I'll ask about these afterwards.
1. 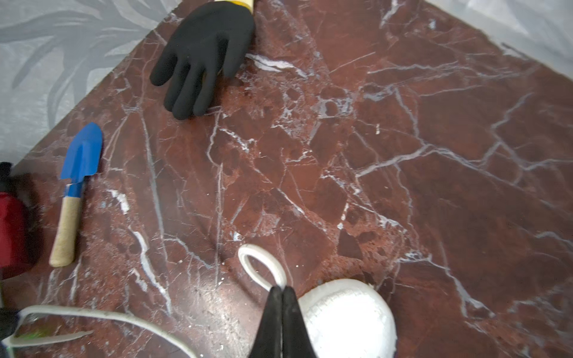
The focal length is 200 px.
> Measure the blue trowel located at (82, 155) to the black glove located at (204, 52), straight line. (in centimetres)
About 25.0 cm, straight-line.
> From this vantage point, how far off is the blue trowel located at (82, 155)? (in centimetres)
32.1 cm or so.
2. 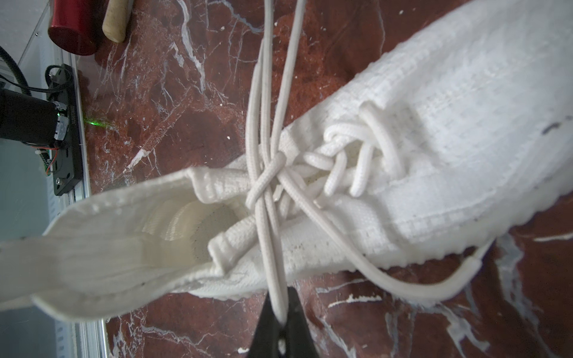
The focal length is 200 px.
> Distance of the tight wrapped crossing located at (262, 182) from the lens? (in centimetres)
Its depth is about 7.4 cm.
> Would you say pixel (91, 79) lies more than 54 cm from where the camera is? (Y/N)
N
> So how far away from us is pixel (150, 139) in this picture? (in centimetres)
It's about 22.5 cm away.
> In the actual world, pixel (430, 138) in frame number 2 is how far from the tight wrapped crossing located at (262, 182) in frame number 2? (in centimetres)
That's roughly 7.3 cm.
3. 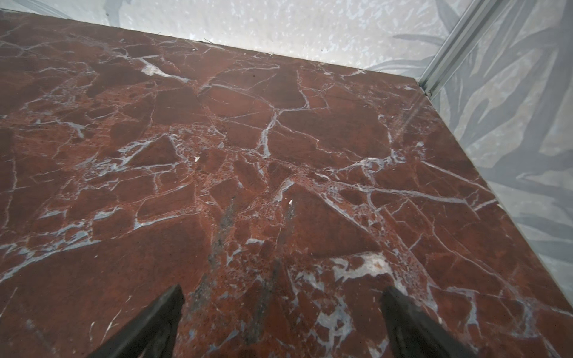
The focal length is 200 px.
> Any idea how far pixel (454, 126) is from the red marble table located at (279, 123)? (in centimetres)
My estimate is 34.9 cm.
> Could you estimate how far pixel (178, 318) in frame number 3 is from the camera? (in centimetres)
9.2 cm from the camera.
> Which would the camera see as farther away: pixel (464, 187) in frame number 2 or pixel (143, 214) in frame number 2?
My answer is pixel (143, 214) in frame number 2.
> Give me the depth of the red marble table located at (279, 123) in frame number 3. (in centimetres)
Roughly 25.3 cm from the viewpoint.
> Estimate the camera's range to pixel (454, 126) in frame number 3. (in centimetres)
Approximately 37.4 cm.
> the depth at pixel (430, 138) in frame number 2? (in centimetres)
Its depth is about 8.6 cm.
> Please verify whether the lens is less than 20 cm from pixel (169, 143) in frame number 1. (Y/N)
N
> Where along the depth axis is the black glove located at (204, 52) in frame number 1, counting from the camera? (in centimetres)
Roughly 27.8 cm.
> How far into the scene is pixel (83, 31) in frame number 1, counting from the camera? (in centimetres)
Maybe 35.5 cm.
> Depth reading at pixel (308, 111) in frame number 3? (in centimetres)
27.7 cm or so.
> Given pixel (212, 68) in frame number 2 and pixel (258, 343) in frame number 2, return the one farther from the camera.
Pixel (212, 68) in frame number 2 is farther.
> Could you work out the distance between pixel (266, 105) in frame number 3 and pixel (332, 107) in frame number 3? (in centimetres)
I get 9.6 cm.
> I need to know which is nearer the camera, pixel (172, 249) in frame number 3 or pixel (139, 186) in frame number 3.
Pixel (172, 249) in frame number 3, I think.
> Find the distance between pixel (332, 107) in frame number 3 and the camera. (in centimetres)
Somewhere near 29.0 cm.
